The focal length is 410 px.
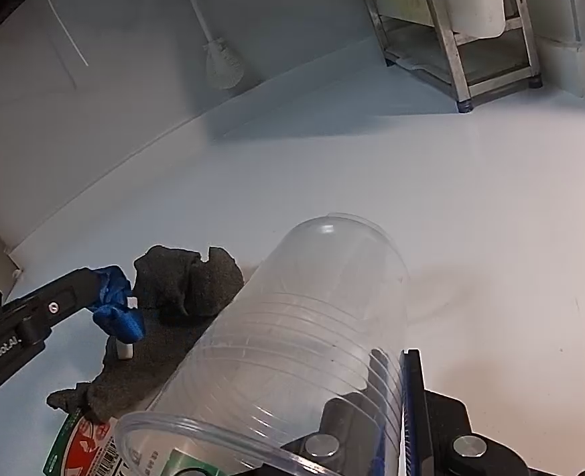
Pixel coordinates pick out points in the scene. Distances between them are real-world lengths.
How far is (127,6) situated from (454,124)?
41.9 cm

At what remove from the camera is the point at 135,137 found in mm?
528

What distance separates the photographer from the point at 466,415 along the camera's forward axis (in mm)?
84

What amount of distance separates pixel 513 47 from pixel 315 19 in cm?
26.2

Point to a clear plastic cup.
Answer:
(309,323)

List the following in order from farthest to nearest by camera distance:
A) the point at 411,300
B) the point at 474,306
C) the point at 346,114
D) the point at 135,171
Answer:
1. the point at 135,171
2. the point at 346,114
3. the point at 411,300
4. the point at 474,306

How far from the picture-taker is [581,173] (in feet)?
0.631

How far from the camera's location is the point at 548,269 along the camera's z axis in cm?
15.8

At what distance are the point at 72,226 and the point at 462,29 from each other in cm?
57.7

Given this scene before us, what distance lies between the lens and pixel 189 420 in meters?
0.080

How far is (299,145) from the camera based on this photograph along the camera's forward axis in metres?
0.393

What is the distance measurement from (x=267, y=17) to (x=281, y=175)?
0.240 metres

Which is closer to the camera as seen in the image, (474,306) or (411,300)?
(474,306)

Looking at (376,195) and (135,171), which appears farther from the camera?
(135,171)

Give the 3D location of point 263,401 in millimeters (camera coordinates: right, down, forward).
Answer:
(-8, 36, 87)

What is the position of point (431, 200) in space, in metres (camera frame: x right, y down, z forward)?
(0.082, -0.023, 0.235)

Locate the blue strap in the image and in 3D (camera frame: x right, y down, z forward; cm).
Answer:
[118,310], at (-9.3, 3.5, 20.2)

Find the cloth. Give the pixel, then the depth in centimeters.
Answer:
(189, 283), 23.4 centimeters

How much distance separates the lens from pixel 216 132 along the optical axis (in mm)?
530

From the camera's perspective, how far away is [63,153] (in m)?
0.528
